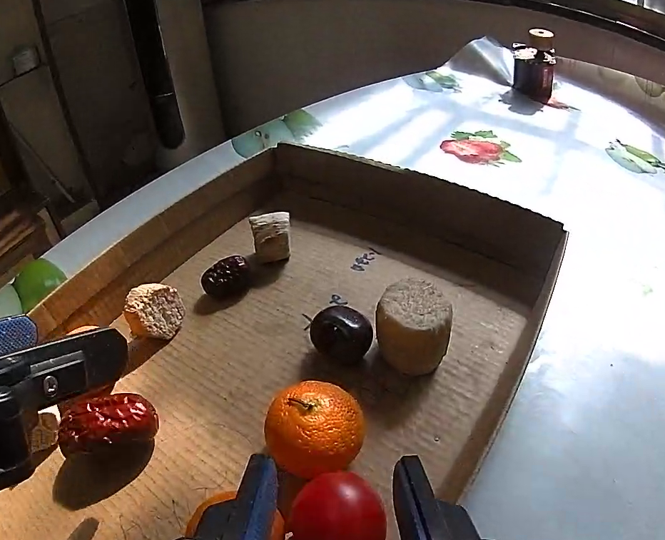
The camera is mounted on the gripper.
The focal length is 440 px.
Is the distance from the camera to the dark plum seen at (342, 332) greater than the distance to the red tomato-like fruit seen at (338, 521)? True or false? True
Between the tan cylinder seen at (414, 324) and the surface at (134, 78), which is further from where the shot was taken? The surface at (134, 78)
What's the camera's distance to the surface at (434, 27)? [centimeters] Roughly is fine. 120 centimeters
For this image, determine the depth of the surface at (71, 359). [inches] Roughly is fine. 4 inches
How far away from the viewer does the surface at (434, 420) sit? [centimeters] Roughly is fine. 17 centimeters
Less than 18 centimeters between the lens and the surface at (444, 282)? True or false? False
